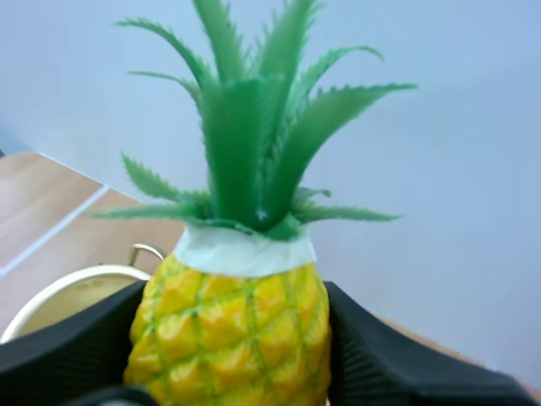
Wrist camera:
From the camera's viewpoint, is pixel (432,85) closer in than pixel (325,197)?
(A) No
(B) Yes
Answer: (B) Yes
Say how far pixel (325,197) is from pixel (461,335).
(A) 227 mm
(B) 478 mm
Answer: (A) 227 mm
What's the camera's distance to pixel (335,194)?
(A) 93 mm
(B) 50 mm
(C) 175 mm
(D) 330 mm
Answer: (D) 330 mm
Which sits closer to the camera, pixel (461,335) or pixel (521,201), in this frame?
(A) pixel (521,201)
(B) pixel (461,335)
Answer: (A) pixel (521,201)
